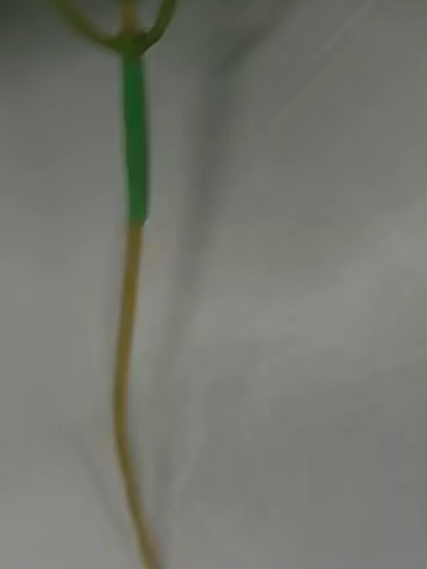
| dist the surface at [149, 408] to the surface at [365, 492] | 5.3 centimeters |
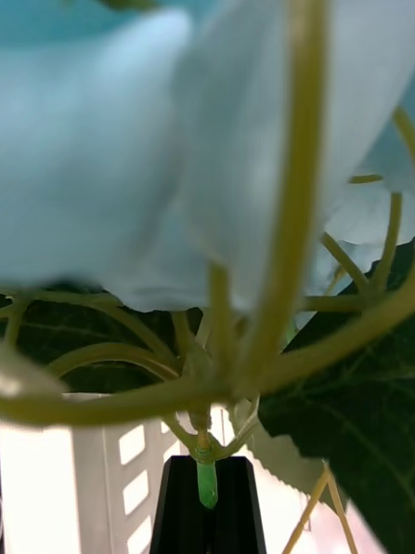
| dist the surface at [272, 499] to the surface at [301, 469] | 3.2 centimeters |
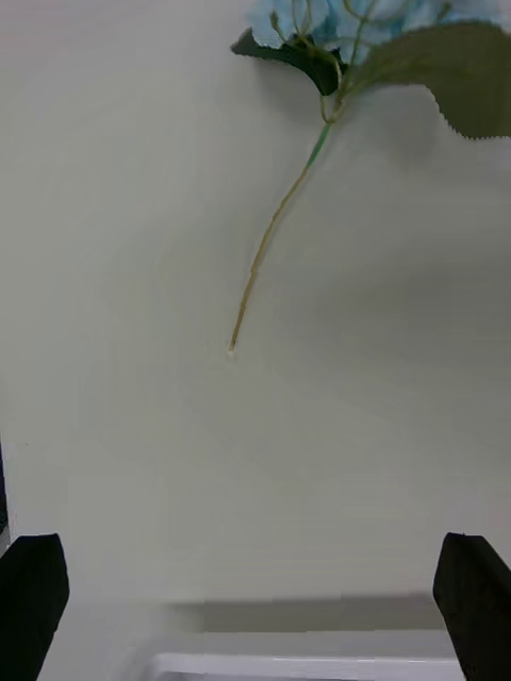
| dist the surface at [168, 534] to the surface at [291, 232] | 26.0 centimeters |
